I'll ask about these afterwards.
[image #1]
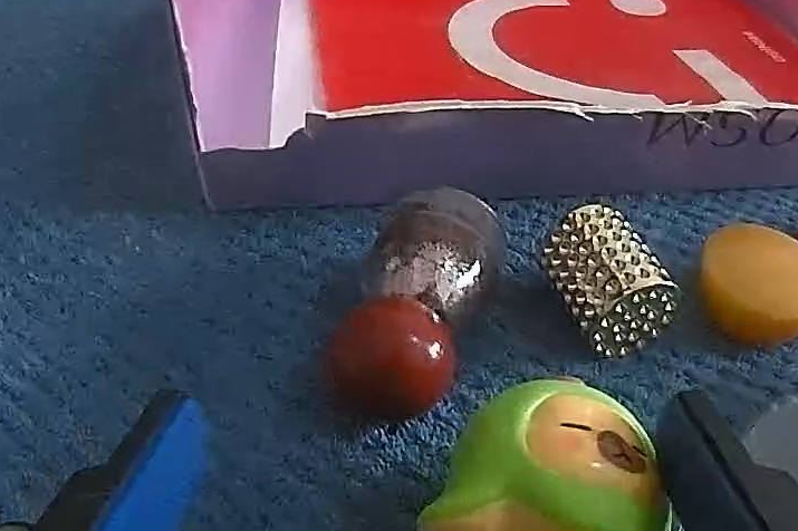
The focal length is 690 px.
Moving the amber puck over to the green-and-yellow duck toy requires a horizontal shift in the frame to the left.
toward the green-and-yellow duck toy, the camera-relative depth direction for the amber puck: closer
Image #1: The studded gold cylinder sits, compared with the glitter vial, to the right in the photo.
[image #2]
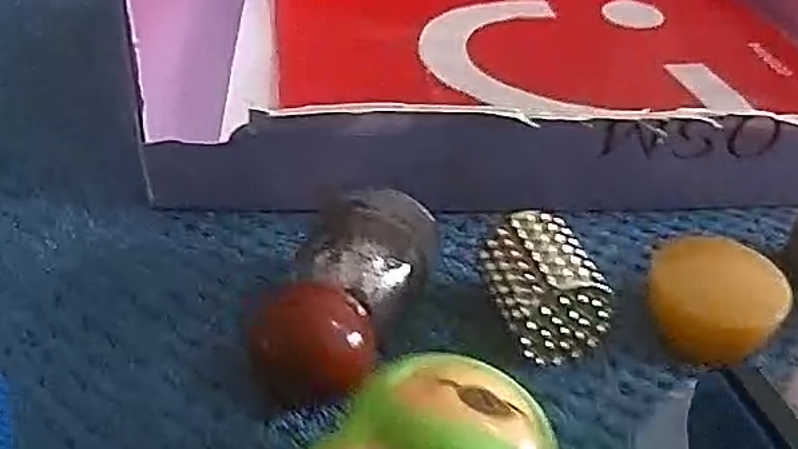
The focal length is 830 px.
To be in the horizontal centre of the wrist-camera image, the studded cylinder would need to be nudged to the left.
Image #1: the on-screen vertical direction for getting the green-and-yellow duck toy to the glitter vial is up
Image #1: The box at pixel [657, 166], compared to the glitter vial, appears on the right side in the image.
